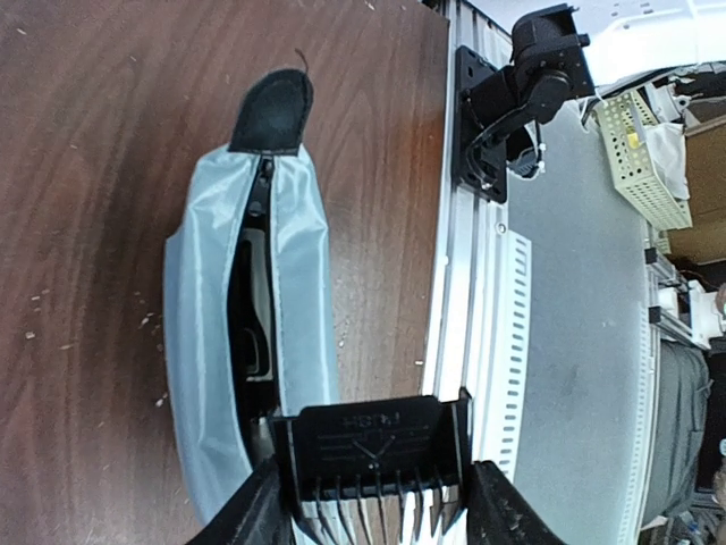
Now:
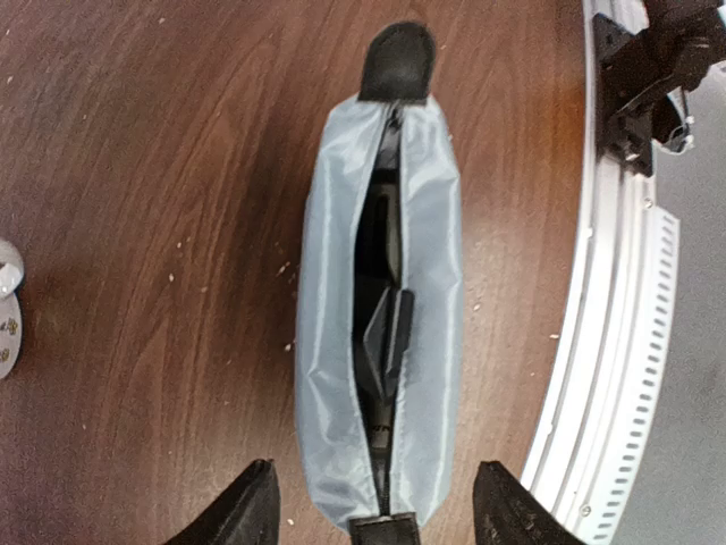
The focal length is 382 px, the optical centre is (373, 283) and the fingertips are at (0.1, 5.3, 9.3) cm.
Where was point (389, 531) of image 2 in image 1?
out of view
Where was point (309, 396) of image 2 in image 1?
[201, 469]
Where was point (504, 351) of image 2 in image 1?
[372, 383]
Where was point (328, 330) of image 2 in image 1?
[211, 399]
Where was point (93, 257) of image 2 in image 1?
out of view
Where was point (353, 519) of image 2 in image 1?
out of view
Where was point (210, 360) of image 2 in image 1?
[81, 424]
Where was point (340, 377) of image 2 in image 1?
[228, 442]
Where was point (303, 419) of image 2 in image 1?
[198, 491]
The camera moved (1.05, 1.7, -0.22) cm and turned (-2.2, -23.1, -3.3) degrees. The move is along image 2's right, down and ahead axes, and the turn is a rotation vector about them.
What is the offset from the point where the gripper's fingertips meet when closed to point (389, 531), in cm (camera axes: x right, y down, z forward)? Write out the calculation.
Match in image 1: out of view, so can't triangulate
Estimated depth: about 13.2 cm
Right of the camera: about 0.7 cm
Down from the camera: about 10.0 cm
Offset = (right, down, depth) - fingertips = (0.7, 10.0, 13.2) - (0.1, 5.3, 9.3) = (0.6, 4.7, 3.9) cm
Between the fingers? no
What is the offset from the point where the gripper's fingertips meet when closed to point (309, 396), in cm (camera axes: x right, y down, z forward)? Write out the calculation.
Match in image 1: (201, 469)
Lens distortion: too large to triangulate
Estimated depth: about 14.3 cm
Right of the camera: about -2.5 cm
Down from the camera: about 4.4 cm
Offset = (right, down, depth) - fingertips = (-2.5, 4.4, 14.3) - (0.1, 5.3, 9.3) = (-2.6, -0.9, 5.0) cm
Between the fingers? no
